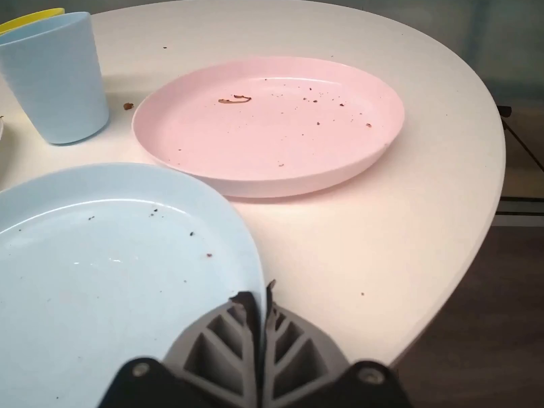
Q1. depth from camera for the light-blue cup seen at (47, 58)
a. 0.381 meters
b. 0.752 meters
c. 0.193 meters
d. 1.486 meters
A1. c.

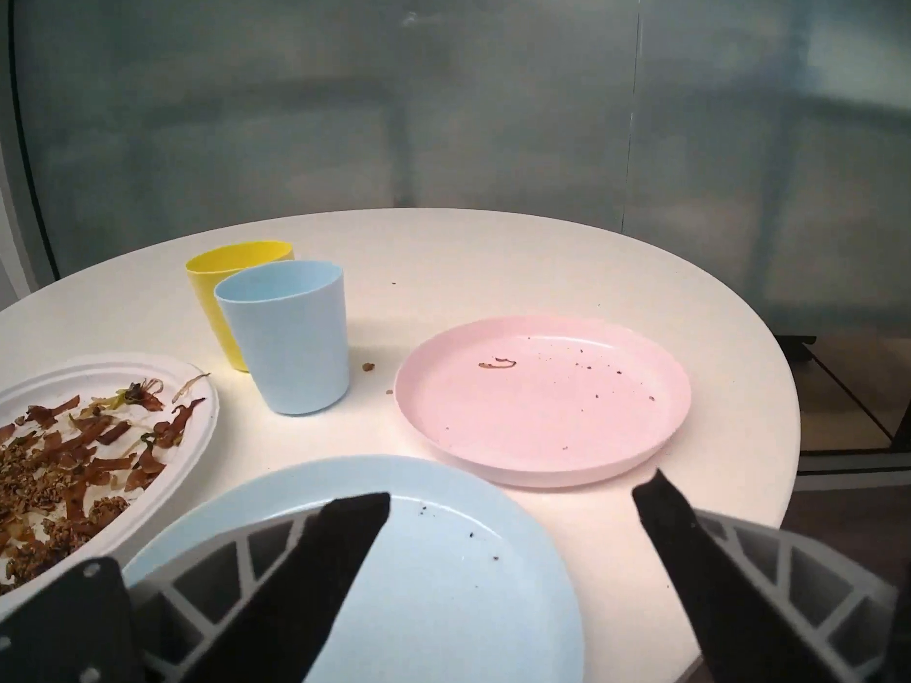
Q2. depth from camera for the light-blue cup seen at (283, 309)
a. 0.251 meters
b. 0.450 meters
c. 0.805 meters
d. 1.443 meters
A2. a.

